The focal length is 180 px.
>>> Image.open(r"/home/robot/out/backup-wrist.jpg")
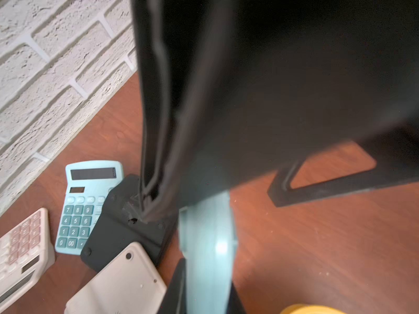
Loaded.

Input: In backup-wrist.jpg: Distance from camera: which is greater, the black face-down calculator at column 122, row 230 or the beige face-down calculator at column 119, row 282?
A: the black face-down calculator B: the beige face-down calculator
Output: A
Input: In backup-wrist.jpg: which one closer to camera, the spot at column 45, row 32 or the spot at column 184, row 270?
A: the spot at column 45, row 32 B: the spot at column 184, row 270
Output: B
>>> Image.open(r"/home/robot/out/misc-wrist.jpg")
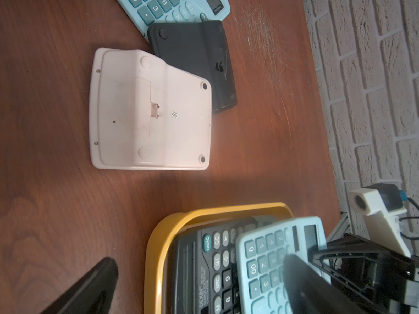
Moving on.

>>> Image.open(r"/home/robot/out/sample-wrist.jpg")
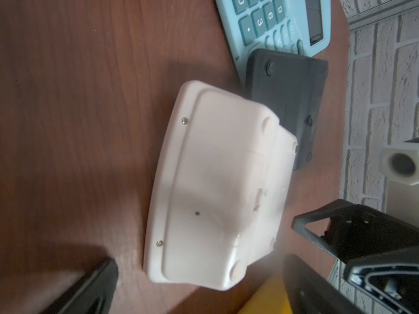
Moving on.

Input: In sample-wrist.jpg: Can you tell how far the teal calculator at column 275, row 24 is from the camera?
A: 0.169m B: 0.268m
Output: A
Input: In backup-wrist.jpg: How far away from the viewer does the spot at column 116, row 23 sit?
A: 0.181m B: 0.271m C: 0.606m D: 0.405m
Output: D
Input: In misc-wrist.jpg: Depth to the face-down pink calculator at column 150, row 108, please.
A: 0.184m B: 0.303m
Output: A
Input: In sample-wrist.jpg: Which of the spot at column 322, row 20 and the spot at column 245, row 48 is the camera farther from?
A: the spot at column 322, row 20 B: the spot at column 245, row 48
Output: A
